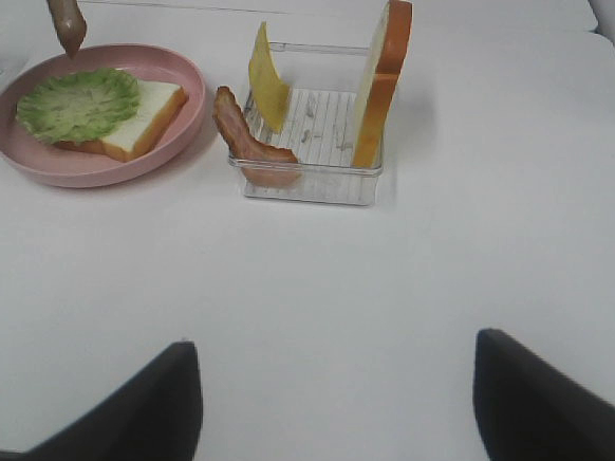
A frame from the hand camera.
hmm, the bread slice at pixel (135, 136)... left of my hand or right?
left
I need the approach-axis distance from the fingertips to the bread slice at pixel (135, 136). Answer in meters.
0.396
